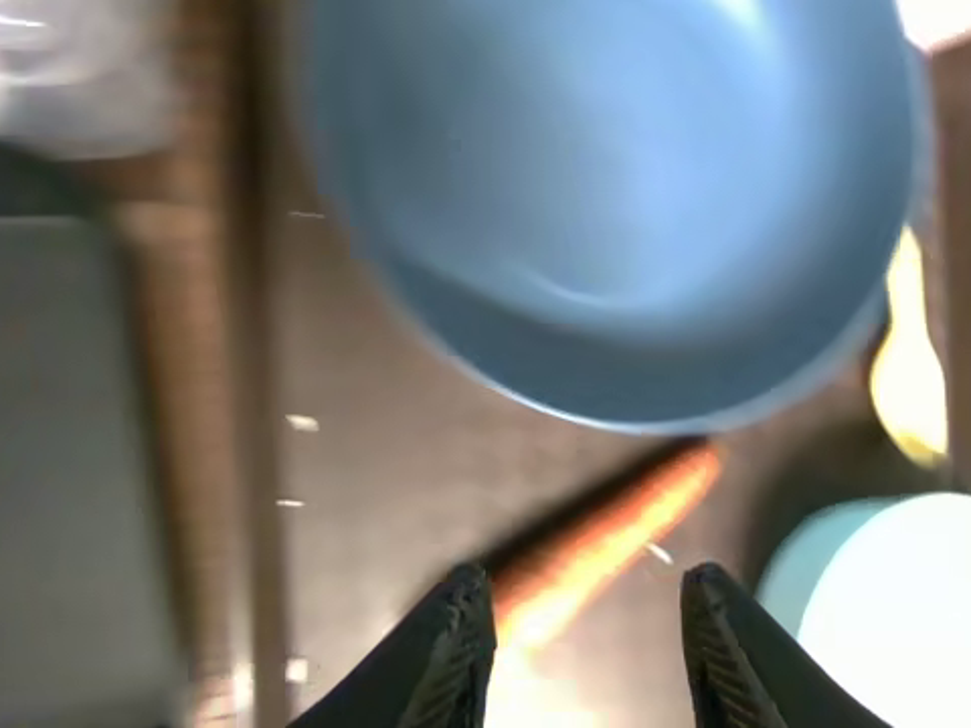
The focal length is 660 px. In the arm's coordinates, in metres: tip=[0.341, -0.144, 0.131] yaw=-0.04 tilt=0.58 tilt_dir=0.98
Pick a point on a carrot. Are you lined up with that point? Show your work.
Carrot: at (607, 536)
Going straight down, the gripper lands at: (448, 474)
Offset right in the picture ≈ 0.050 m
Offset up in the picture ≈ -0.019 m
Picture right, in the arm's axes = (cos(yaw), sin(yaw)) = (cos(-0.04), sin(-0.04)) = (0.999, -0.040)
Picture up, in the arm's axes = (-sin(yaw), cos(yaw)) = (0.040, 0.999)
Move = offset right · picture right + offset up · picture up = 0.050 · (0.999, -0.040) + (-0.019) · (0.040, 0.999) = (0.049, -0.021) m
Target = tip + move = (0.341, -0.144) + (0.049, -0.021) = (0.390, -0.165) m
Length of the move = √(0.049² + (-0.021)²) = 0.053 m
Lined up (within 0.02 m)? 0.053 ≥ 0.02, so no
